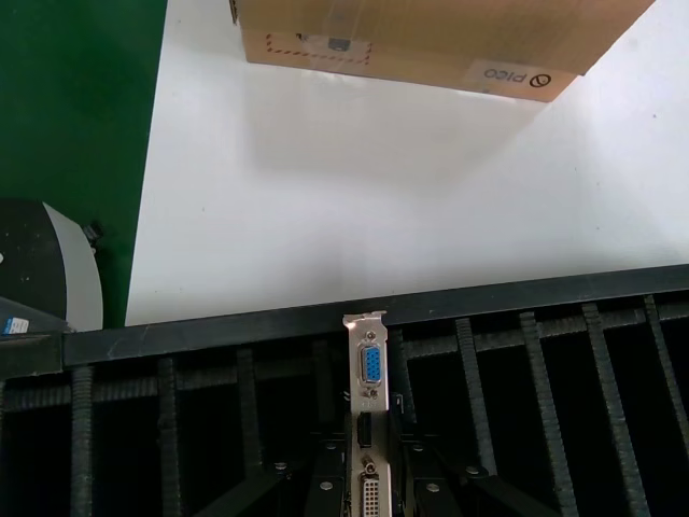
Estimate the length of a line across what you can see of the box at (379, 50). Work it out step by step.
Real size: about 29.9 cm
Edge pixels: (245, 50), (606, 50)
Apparent size = 606 - 245 = 361 px
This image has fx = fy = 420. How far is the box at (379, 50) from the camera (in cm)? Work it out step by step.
Distance from the camera = focal length * real size / apparent size = 420 * 29.9 / 361 = 34.8 cm
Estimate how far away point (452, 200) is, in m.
0.372
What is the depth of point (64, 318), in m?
0.685
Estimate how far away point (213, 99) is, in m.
0.366
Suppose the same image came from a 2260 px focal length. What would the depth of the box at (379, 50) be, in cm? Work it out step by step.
Distance from the camera = focal length * real size / apparent size = 2260 * 29.9 / 361 = 187.2 cm
